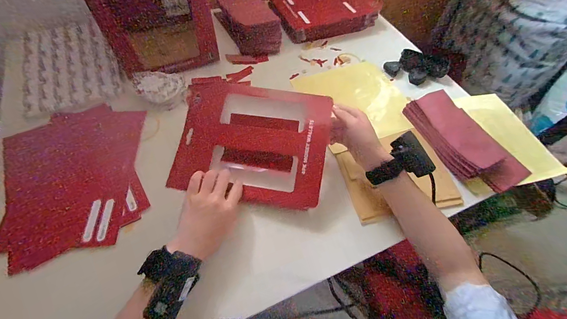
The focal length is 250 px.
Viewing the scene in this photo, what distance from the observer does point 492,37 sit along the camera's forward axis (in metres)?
1.114

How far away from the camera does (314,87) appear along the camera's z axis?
58.0 cm

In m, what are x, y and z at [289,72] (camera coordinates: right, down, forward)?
(0.015, -0.208, 0.595)

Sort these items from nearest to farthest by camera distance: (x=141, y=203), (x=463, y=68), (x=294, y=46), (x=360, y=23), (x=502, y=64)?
(x=141, y=203) → (x=294, y=46) → (x=360, y=23) → (x=502, y=64) → (x=463, y=68)

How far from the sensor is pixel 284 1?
26.17 inches

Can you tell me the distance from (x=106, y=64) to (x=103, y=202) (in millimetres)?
328

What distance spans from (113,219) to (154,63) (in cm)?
35.5

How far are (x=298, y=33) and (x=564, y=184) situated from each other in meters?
1.434

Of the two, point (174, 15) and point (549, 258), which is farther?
point (549, 258)

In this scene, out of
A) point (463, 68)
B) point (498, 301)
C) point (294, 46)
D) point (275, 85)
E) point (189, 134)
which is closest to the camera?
point (498, 301)

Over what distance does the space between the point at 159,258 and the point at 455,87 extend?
0.703 metres

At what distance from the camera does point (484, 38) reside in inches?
44.96

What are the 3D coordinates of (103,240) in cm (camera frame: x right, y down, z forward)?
(-26.9, 12.1, 37.2)

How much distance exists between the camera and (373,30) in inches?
27.15

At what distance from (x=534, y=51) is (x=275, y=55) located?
1.156 m

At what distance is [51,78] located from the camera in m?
0.513

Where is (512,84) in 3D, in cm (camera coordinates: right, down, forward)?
(106.8, -34.9, 116.2)

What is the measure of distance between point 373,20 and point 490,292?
2.244 feet

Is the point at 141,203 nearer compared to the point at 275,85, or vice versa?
the point at 141,203

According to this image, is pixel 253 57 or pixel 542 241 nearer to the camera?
pixel 253 57

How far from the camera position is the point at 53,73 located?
0.519 m

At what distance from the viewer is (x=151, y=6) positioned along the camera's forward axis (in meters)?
0.580

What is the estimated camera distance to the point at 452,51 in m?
1.255
